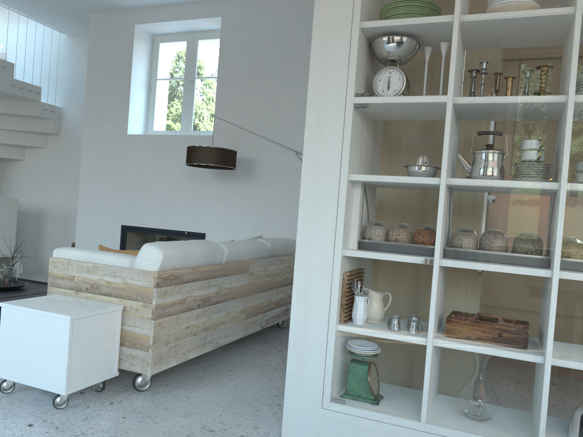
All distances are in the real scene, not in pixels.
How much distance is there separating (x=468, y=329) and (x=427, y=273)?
0.28 meters

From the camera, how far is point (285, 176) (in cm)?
493

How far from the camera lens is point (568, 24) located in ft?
6.40

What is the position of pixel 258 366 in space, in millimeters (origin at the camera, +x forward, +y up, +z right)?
(3503, -985, -231)

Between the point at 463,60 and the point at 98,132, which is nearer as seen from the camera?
the point at 463,60

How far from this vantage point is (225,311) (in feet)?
11.5

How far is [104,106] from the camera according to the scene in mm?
5805

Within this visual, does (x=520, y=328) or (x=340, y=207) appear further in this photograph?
(x=340, y=207)

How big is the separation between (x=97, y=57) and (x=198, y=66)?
1230 millimetres

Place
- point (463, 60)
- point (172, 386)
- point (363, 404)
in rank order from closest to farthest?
point (463, 60)
point (363, 404)
point (172, 386)

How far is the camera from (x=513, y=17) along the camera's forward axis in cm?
203

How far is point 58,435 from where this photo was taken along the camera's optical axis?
89.6 inches

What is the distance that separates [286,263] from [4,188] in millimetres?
4954

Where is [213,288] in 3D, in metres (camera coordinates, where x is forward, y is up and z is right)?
(3.32, -0.42, -0.51)

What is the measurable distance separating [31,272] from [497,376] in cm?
661

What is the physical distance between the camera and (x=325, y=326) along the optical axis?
7.55ft

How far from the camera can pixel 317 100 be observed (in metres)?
2.33

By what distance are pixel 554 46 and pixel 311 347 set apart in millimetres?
1610

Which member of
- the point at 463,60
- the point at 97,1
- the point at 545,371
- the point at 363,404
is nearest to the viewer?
the point at 545,371

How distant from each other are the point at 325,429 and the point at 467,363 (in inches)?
28.0

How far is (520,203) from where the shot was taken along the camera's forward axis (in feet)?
6.60

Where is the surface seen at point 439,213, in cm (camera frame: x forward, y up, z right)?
(211, 5, 62)

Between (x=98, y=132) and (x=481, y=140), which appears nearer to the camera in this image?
(x=481, y=140)
